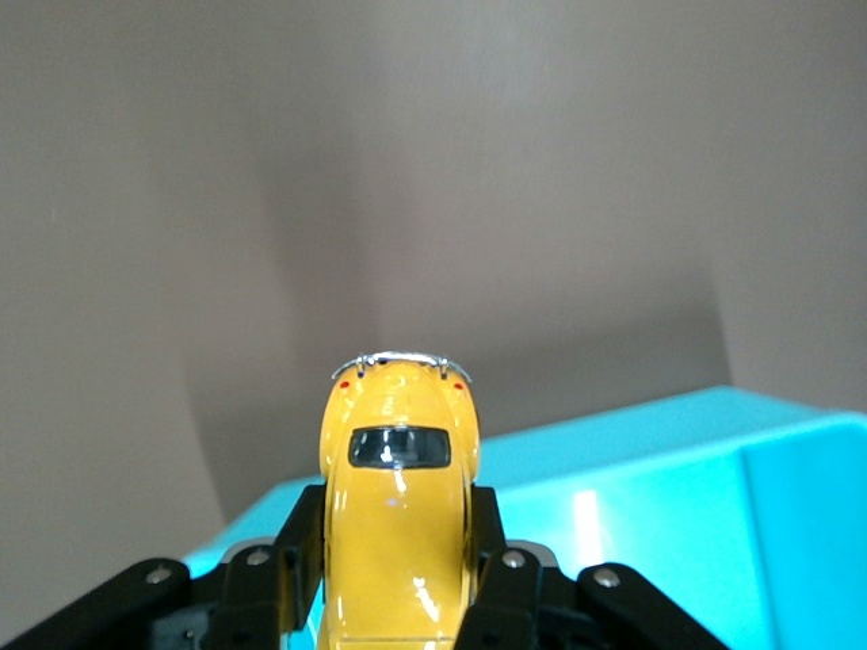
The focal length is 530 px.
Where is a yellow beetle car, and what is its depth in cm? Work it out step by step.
Pixel: (398, 443)
Edge pixels: (326, 500), (471, 502)
Span in pixels = √((471 - 326)² + (502 - 500)²) = 145 px
Actual span ≈ 3.9 cm
Depth = focal length × actual span / span in pixels = 530 × 3.9 / 145 = 14.3 cm
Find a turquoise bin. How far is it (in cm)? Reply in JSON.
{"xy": [726, 493], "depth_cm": 32.9}
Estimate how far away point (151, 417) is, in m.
0.33
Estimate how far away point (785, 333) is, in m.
0.32
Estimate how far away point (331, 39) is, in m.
0.30
